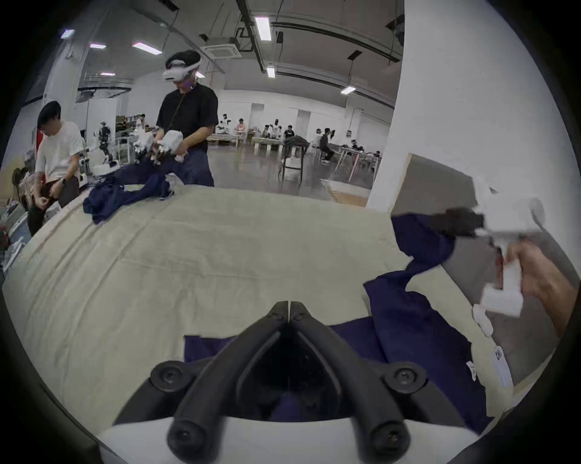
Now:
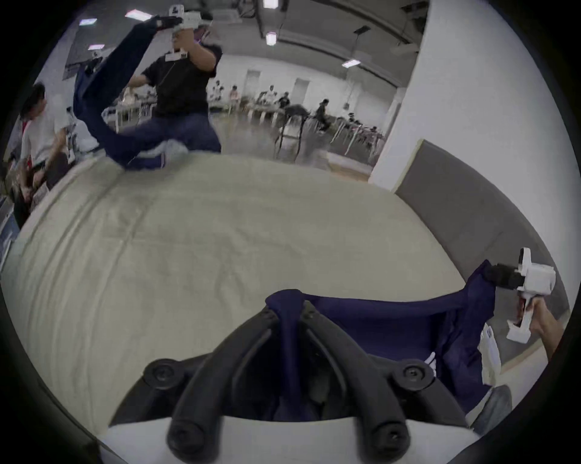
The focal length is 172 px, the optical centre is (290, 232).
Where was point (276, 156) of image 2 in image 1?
[281, 187]
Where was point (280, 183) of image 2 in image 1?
[263, 212]
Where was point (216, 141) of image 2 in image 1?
[209, 175]
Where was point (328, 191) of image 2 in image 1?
[312, 217]
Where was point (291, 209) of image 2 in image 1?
[267, 235]
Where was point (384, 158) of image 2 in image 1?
[378, 179]
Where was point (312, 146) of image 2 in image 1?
[317, 176]
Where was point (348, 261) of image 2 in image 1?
[318, 285]
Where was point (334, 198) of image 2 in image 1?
[317, 223]
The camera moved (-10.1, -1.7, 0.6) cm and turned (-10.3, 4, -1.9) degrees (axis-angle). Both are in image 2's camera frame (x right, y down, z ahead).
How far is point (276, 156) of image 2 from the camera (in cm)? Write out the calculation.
Same point in image 1: (281, 187)
Lens distortion: small
With the camera's turn undone = (281, 187) rotated by (10.3, -4, 1.9) degrees = (270, 151)
Shift in x = 270 - 276 = -6 px, too small to triangulate
Estimated depth: about 230.1 cm
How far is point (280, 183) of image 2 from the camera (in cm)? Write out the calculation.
Same point in image 1: (263, 212)
Lens distortion: small
With the camera's turn undone = (263, 212) rotated by (10.3, -4, 1.9) degrees = (250, 178)
Shift in x = 250 - 280 = -30 px
Pixels from centre = 250 - 290 = -40 px
Depth = (focal length * move right - pixels from centre * move ahead) / shift = (172 * (-10.1) - (-40) * 0.6) / (-30) = (-1737.2 - (-24)) / (-30) = -1713.2 / (-30) = 57.1 cm
